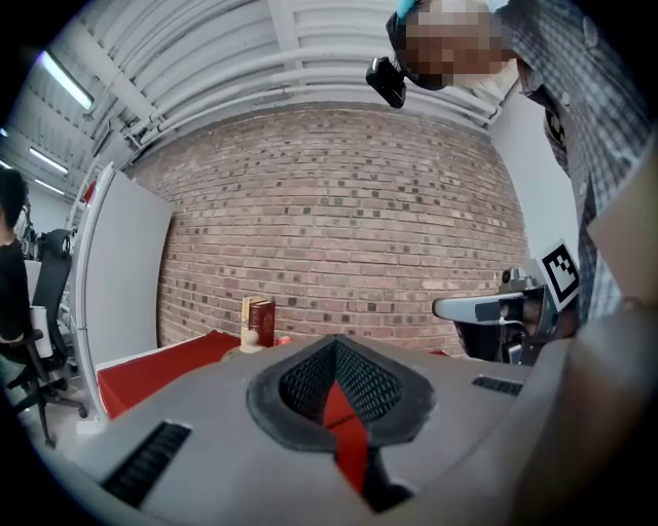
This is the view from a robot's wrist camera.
viewer distance to the spot at pixel (465, 334) (m) = 0.15
the spot at pixel (408, 327) depth (from camera) (m) = 0.66
the spot at pixel (364, 195) range from camera (m) = 0.78
estimated depth of the spot at pixel (226, 238) (m) = 0.78
the spot at pixel (391, 311) observed depth (m) = 0.68
